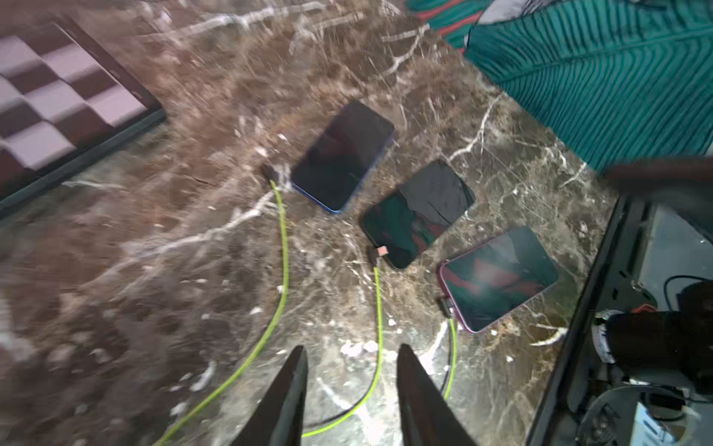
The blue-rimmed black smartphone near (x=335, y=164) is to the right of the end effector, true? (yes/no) no
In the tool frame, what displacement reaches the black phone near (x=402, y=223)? right 2.3 inches, down 1.8 inches, forward 7.2 inches
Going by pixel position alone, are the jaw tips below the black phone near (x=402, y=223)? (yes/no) yes
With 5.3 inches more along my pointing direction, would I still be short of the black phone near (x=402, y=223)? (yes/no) yes
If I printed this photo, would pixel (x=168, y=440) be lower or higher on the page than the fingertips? lower
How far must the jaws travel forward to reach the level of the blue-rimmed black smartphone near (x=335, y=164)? 8.7 inches
